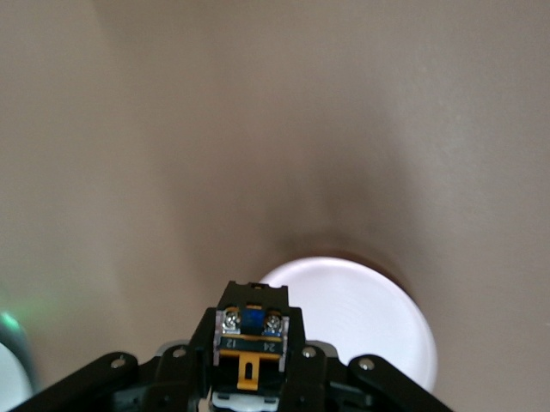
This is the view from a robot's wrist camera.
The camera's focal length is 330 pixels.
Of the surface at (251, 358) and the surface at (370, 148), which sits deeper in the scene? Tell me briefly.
Probably the surface at (370, 148).

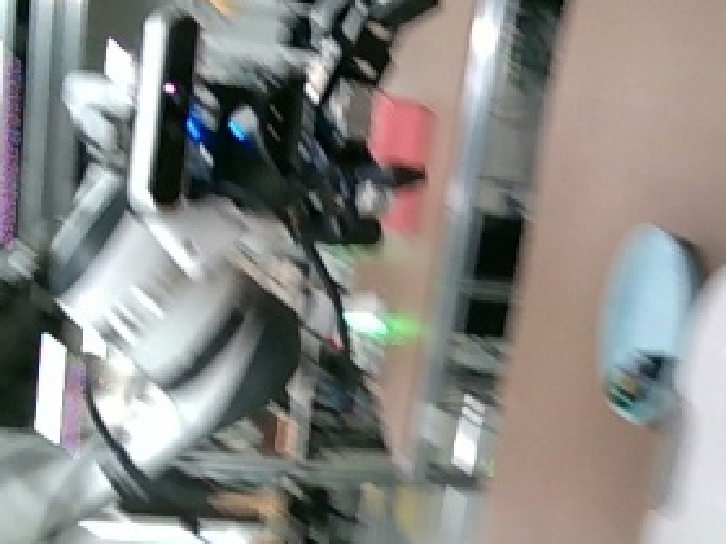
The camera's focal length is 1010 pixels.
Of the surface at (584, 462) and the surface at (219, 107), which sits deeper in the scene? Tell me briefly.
Probably the surface at (584, 462).

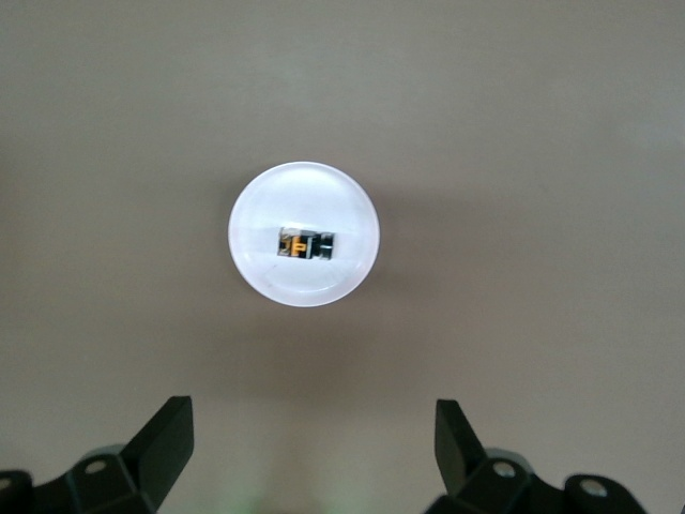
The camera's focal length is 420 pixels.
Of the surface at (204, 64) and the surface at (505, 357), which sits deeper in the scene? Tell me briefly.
Probably the surface at (505, 357).

